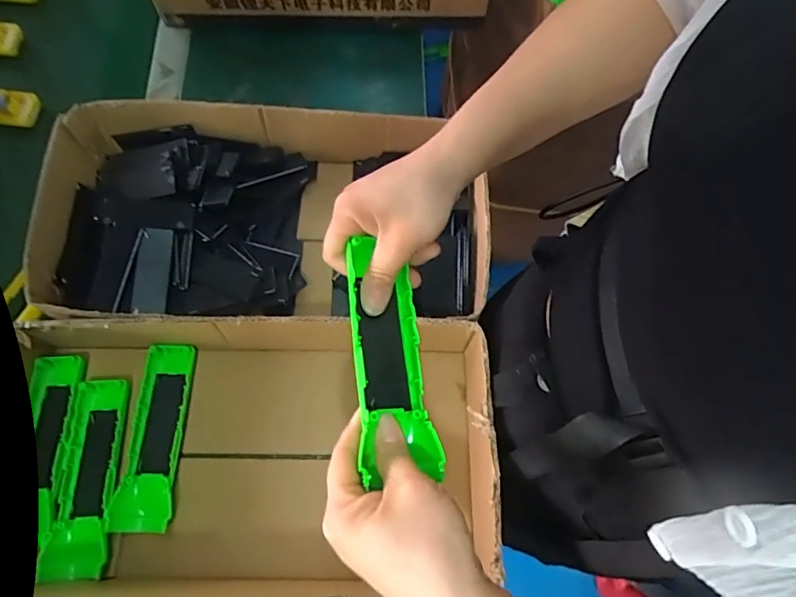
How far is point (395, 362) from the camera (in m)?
0.309
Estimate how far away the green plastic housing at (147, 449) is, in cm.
45.0
